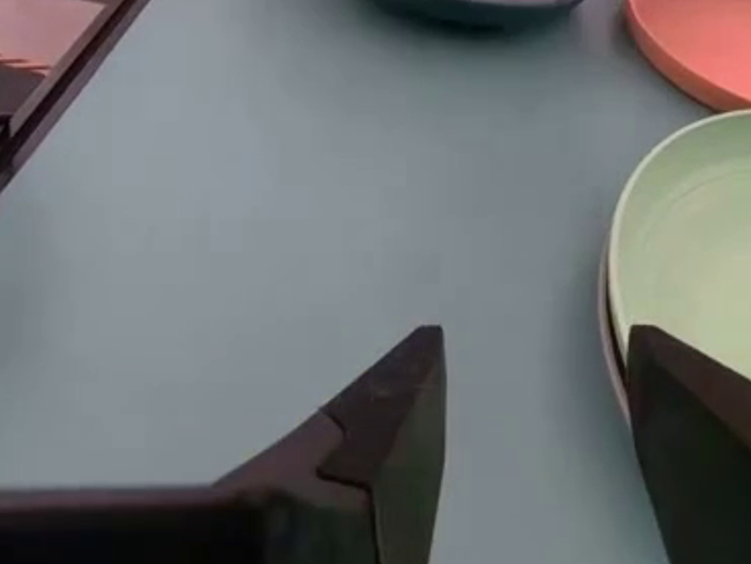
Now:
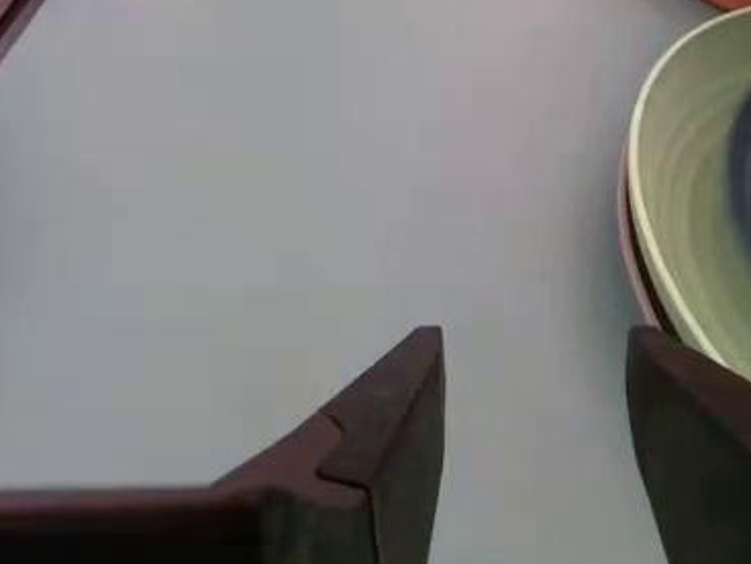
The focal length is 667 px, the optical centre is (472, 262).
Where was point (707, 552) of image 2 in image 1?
on the gripper
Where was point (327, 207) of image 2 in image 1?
[339, 275]
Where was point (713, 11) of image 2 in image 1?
[699, 113]
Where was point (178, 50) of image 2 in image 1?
[215, 120]
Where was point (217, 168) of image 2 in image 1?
[243, 232]
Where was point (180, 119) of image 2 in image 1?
[213, 185]
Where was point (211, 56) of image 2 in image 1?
[244, 128]
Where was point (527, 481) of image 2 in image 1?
[501, 538]
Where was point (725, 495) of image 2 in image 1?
on the gripper
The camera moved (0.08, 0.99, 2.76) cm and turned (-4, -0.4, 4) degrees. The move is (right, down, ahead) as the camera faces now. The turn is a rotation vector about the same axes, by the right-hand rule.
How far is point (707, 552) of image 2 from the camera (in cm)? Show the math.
Match in image 1: it moves with the camera, so can't triangulate
Estimated depth ~ 7.8 cm
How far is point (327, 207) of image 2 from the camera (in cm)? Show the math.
Match in image 1: (339, 275)
Lens distortion: small
Corrected for the turn = (339, 275) rotated by (4, 0.4, -4) degrees = (343, 238)
Disparity in y = 238 - 207 = 31 px
Pixels from centre = 238 - 262 = -24 px
Depth = (focal length * move down - pixels from centre * move ahead) / disparity = (667 * 0.99 - (-24) * 2.76) / 31 = (660.33 - (-66.24)) / 31 = 726.57 / 31 = 23.4 cm
